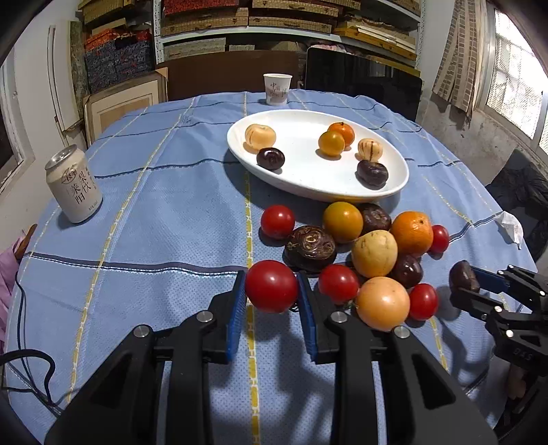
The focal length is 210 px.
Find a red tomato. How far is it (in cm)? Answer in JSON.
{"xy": [271, 283], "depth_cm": 10.5}
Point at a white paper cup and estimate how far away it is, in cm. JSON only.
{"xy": [276, 84], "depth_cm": 43.4}
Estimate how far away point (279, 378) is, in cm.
11.1
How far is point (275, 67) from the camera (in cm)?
104.4
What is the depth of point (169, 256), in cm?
17.1
